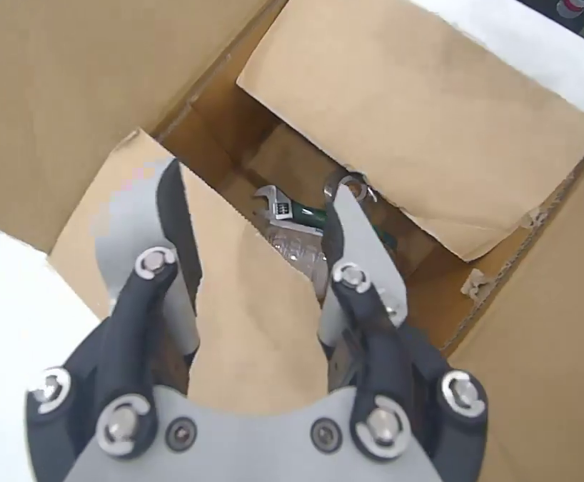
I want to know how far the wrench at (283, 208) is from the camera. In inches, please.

14.7 in

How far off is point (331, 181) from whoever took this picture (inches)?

14.7 in

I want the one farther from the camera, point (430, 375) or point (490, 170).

Point (490, 170)

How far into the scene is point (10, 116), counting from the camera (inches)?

7.2 in

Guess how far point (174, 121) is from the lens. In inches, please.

9.4 in

